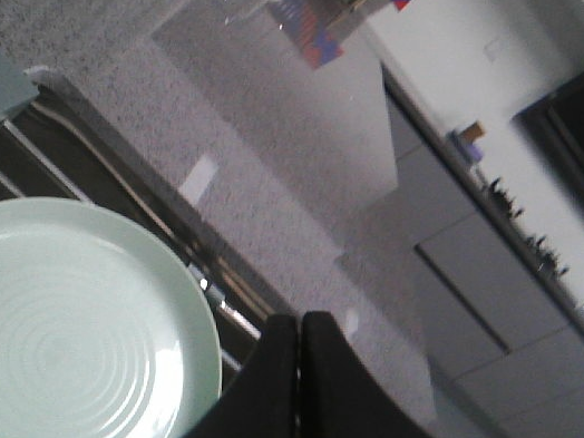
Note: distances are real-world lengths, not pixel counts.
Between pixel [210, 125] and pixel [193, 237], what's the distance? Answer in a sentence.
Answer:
The 3D distance between pixel [210, 125] and pixel [193, 237] comes to 12.3 centimeters.
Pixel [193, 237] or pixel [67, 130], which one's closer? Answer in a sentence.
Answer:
Of pixel [67, 130] and pixel [193, 237], the shallower in depth is pixel [67, 130].
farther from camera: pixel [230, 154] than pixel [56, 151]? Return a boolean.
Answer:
True
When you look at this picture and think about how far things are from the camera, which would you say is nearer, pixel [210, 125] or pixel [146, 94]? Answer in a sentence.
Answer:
Comparing pixel [210, 125] with pixel [146, 94], the nearer to the camera is pixel [146, 94].
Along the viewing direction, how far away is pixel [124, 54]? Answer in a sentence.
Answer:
From the viewpoint of this photo, pixel [124, 54] is 41.9 centimeters away.
